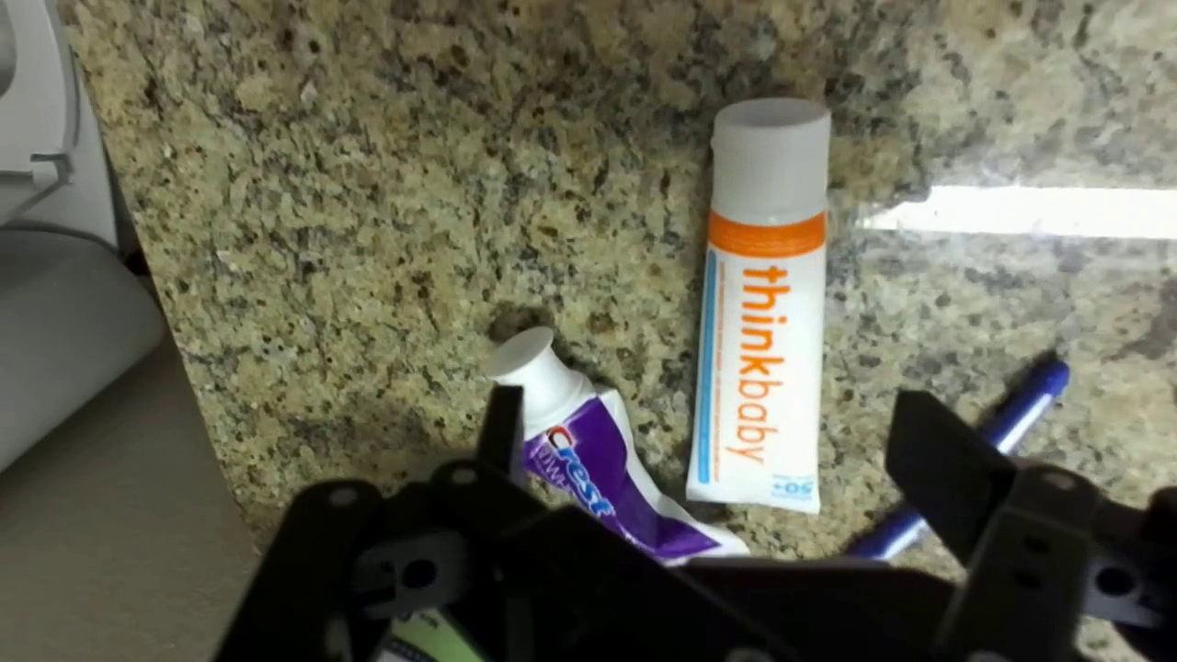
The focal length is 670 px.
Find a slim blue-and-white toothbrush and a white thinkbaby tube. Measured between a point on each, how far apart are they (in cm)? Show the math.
Slim blue-and-white toothbrush: at (1030, 411), depth ≈ 23.0 cm
White thinkbaby tube: at (763, 368), depth ≈ 23.4 cm
Gap across the image ≈ 9.1 cm
Depth gap = 23.4 - 23.0 = 0.4 cm
Straight-line distance = sqrt(gap across the image^2 + depth gap^2) = sqrt(9.1^2 + 0.4^2) = 9.1 cm
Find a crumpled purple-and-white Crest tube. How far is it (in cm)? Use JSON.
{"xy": [589, 461], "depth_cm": 26.2}
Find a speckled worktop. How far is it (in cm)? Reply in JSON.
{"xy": [368, 202], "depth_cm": 27.6}
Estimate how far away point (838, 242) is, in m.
0.232
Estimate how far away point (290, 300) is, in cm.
31.1
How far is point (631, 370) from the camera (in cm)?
27.9
